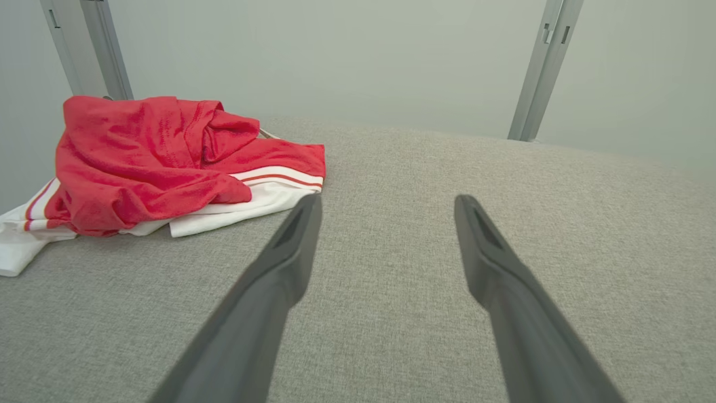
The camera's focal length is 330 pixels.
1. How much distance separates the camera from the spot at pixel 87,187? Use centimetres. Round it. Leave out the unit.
24
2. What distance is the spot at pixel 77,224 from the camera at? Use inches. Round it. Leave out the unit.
10
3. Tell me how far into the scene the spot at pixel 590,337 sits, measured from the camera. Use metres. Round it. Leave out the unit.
0.21
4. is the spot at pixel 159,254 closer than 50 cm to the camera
yes
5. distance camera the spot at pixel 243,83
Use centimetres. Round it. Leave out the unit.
82
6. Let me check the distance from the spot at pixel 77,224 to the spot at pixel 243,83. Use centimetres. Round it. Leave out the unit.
66
